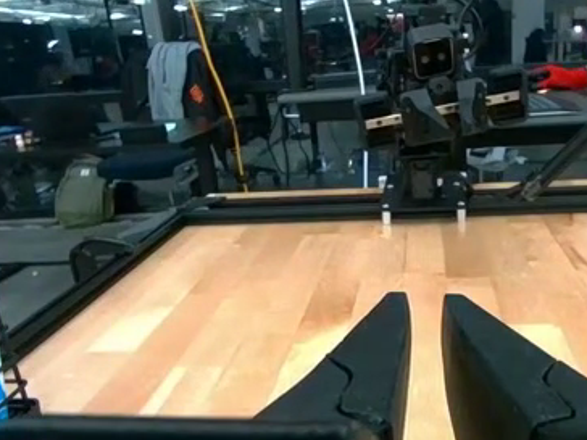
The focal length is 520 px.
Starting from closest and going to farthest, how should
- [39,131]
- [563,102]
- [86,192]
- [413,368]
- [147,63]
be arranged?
[413,368], [563,102], [39,131], [147,63], [86,192]

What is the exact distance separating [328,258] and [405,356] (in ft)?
1.841

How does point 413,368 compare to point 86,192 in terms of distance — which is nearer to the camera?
point 413,368

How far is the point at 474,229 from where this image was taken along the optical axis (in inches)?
26.46

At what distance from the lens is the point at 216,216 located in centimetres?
82.5

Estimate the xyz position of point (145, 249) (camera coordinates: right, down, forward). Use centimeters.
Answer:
(-18.9, 3.8, 72.1)

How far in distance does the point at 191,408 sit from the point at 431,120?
34.5cm

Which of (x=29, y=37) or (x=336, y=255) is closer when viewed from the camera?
(x=336, y=255)

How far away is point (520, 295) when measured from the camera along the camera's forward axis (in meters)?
0.486

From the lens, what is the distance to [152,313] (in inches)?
22.00

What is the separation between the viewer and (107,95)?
12.039 feet

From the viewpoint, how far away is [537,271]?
20.85 inches

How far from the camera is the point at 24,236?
380.9 cm

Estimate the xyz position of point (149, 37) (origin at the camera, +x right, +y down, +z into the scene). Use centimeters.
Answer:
(-93.3, -120.5, 363.6)

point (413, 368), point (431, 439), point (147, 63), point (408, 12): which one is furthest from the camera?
point (147, 63)

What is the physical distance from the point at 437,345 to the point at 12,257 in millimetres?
3520

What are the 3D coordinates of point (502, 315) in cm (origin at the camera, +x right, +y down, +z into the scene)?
(19.3, 8.8, 45.8)

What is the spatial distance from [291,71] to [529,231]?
30.75 inches

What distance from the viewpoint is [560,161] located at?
2.221 feet

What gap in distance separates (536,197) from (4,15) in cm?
397.0

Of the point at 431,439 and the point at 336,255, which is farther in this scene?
the point at 336,255

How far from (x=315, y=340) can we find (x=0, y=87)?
4.073m

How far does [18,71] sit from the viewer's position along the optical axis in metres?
3.828
